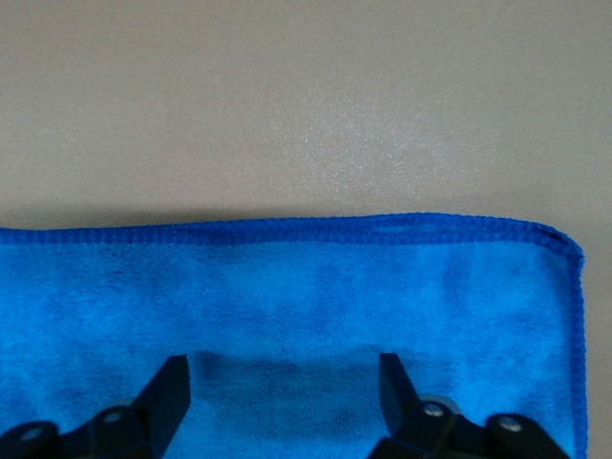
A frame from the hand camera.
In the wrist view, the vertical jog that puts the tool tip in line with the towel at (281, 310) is 30 mm up.
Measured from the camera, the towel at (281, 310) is 147 mm away.
